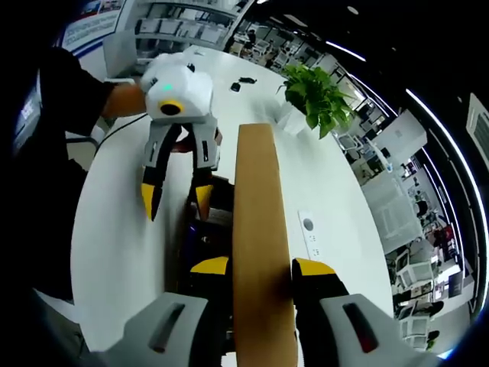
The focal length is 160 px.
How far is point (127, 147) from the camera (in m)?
0.298
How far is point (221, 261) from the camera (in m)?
0.099
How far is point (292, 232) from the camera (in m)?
0.409
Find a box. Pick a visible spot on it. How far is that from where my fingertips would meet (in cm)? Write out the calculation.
Where the fingertips would meet: at (269, 252), depth ≈ 12.8 cm
Box: at (262, 293), depth ≈ 9.0 cm
Forward = object depth − fingertip depth = 9.0 − 12.8 = -3.8 cm
Right of the fingertips ≈ -0.7 cm
Down from the fingertips ≈ 1.6 cm
Total distance = √(forward² + right² + down²) = √((-3.8)² + (-0.7)² + 1.6²) = 4.2 cm
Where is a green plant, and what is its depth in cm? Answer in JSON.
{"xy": [311, 92], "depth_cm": 50.8}
